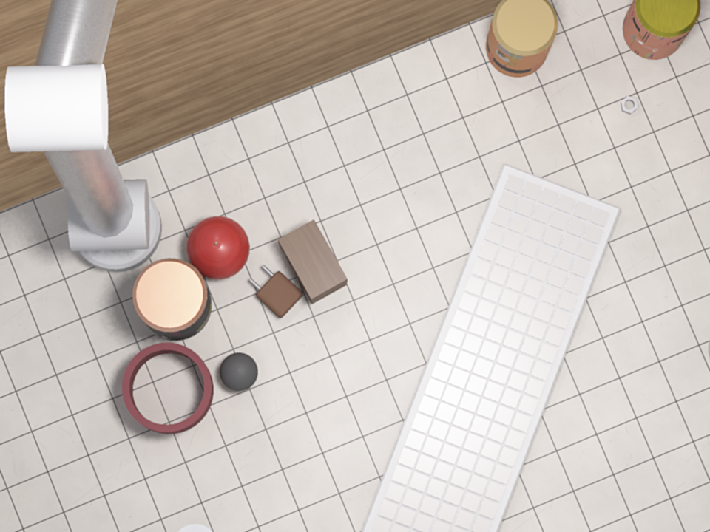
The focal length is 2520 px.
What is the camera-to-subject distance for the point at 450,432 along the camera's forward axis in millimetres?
2581

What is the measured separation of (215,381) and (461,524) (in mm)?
292

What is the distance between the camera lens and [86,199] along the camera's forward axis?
2.29 meters

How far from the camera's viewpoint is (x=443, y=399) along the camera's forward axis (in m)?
2.58

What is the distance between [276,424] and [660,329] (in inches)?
16.08

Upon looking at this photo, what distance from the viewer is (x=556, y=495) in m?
2.59

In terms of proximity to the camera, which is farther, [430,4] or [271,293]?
[430,4]

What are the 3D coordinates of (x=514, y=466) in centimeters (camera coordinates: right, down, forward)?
(16.3, 20.5, 258.1)

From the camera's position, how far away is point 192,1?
3547 mm

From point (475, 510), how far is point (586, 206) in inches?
13.17

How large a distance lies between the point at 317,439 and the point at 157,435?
0.17 m

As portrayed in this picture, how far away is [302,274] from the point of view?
2.56 meters

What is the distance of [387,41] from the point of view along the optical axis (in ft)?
11.62

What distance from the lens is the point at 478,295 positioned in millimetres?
2598

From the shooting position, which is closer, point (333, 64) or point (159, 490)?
point (159, 490)

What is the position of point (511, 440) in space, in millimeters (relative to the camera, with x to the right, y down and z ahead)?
(160, 179, 2581)
